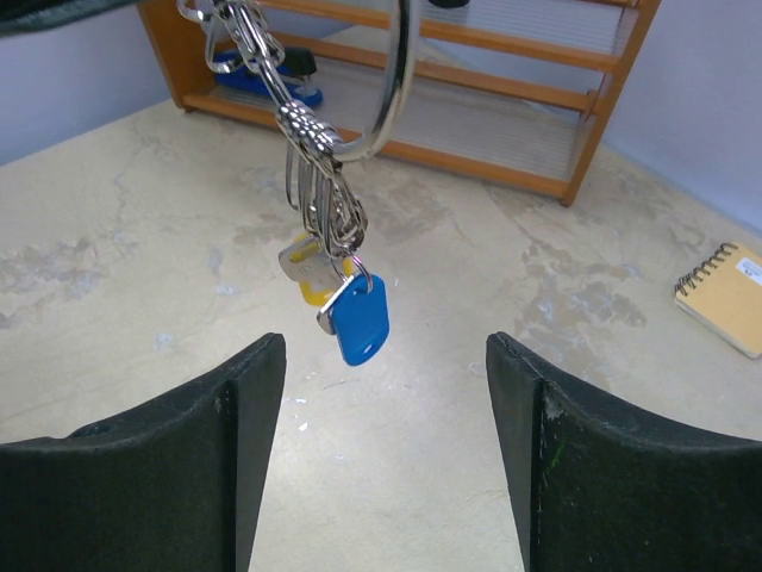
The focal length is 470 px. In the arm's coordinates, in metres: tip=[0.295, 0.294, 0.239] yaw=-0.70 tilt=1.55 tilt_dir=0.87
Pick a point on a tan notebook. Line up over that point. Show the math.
Tan notebook: at (720, 292)
Where the gripper would land: (389, 508)
Error right in the picture ≈ 0.305 m
Error up in the picture ≈ 0.177 m
Picture right, in the arm's axes = (cos(yaw), sin(yaw)) = (cos(-0.70), sin(-0.70)) = (0.765, -0.644)
Picture up, in the arm's axes = (-sin(yaw), cos(yaw)) = (0.644, 0.765)
Move = error right × picture right + error up × picture up = 0.305 × (0.765, -0.644) + 0.177 × (0.644, 0.765) = (0.347, -0.061) m
Goal = tip + move = (0.295, 0.294) + (0.347, -0.061) = (0.642, 0.233) m
Distance to move = √(0.347² + (-0.061)²) = 0.352 m
Already lined up (within 0.02 m)? 0.352 ≥ 0.02, so no
